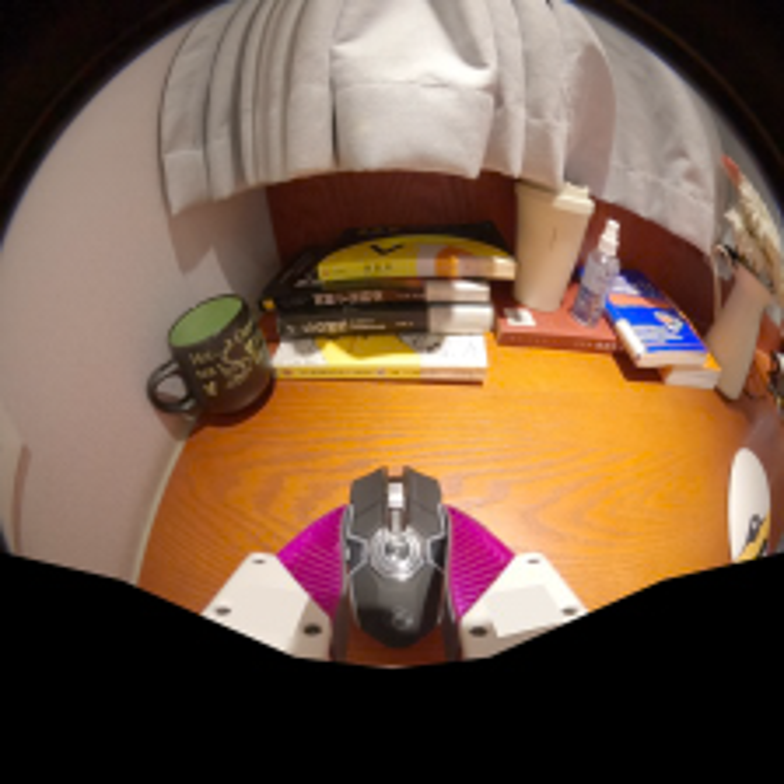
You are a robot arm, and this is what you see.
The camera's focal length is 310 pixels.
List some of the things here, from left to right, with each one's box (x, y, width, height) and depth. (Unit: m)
black mug: [147, 294, 126, 122], 0.215 m
book: [262, 276, 228, 36], 0.293 m
book: [273, 332, 213, 50], 0.287 m
book: [276, 304, 218, 36], 0.287 m
book: [494, 284, 129, 70], 0.316 m
beige tumbler: [514, 182, 81, 130], 0.250 m
clear spray bottle: [570, 220, 50, 106], 0.260 m

